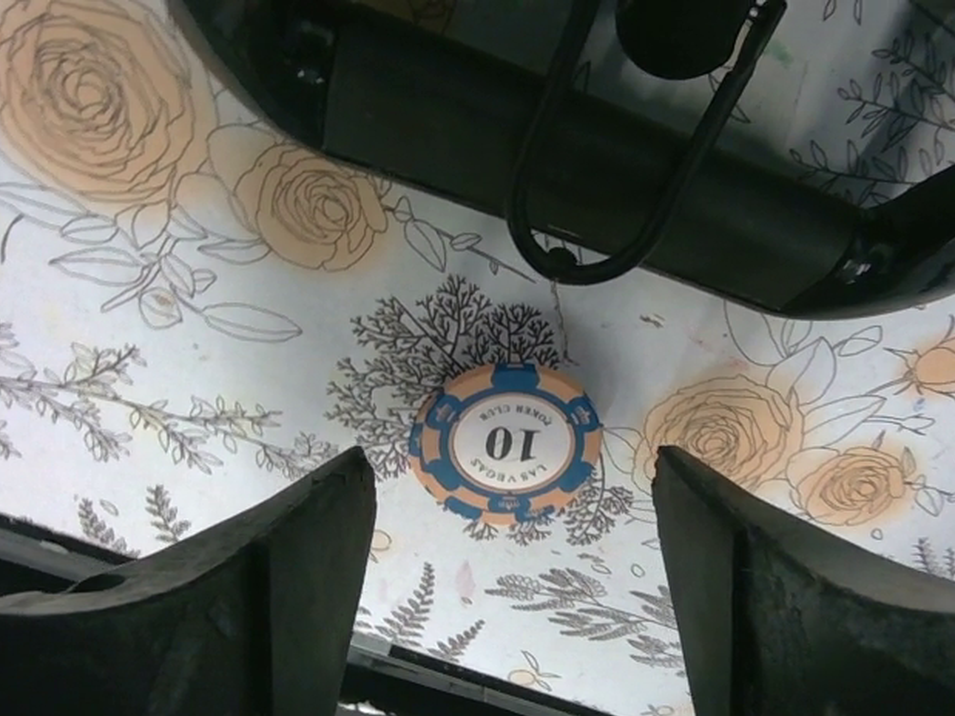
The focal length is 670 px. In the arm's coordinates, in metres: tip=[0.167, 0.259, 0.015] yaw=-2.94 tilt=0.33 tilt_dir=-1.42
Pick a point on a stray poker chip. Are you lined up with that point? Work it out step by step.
Stray poker chip: at (508, 425)
Going straight down, the gripper lands at: (513, 455)
Offset right in the picture ≈ -0.001 m
Offset up in the picture ≈ 0.008 m
Picture right, in the arm's axes = (cos(yaw), sin(yaw)) = (cos(-2.94), sin(-2.94)) = (-0.980, -0.200)
Picture up, in the arm's axes = (-sin(yaw), cos(yaw)) = (0.200, -0.980)
Move = offset right × picture right + offset up × picture up = -0.001 × (-0.980, -0.200) + 0.008 × (0.200, -0.980) = (0.003, -0.008) m
Target = tip + move = (0.167, 0.259) + (0.003, -0.008) = (0.170, 0.251) m
Distance to move = √(0.003² + (-0.008)²) = 0.009 m
Lined up (within 0.02 m)? 0.009 < 0.02, so yes
